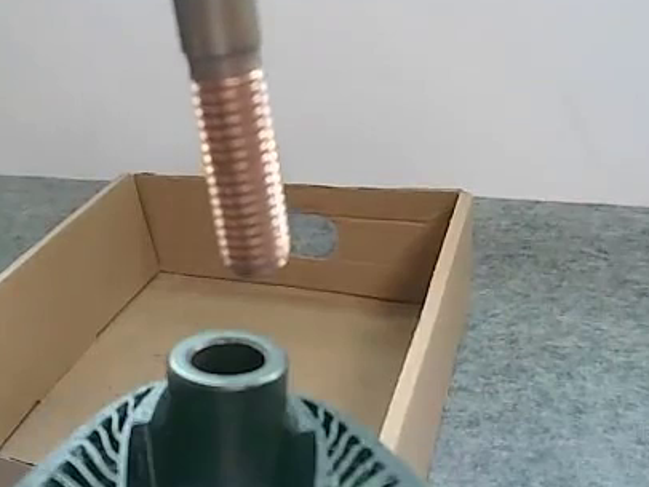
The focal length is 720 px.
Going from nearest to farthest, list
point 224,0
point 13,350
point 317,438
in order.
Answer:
point 224,0, point 317,438, point 13,350

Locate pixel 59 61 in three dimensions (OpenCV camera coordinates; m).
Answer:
(-0.173, -0.119, 0.473)

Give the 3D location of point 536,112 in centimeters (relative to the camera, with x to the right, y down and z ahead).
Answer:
(11.8, -7.3, 41.7)

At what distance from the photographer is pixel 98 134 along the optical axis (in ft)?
1.63

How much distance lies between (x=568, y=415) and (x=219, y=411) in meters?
0.24

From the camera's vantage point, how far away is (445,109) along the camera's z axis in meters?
0.43

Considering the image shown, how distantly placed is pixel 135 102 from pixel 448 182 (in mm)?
209

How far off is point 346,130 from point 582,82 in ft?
0.44

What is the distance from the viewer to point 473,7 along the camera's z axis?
1.294 ft

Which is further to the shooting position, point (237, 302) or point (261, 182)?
point (237, 302)

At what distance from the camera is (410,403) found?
0.22m

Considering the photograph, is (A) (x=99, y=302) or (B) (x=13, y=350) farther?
(A) (x=99, y=302)

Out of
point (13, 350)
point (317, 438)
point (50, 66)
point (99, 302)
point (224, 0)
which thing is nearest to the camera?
point (224, 0)

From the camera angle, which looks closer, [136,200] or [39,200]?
[136,200]

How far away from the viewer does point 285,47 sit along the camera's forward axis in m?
0.43

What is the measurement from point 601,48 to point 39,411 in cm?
33.3

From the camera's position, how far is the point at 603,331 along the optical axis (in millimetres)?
346

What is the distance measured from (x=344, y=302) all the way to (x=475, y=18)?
168 mm

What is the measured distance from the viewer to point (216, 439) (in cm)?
10.4

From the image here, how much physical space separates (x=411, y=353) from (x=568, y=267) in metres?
0.19

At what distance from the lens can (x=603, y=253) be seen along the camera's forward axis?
1.316 ft

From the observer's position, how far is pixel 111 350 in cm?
36.0

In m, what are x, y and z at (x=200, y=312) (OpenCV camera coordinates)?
(-0.066, 0.036, 0.382)
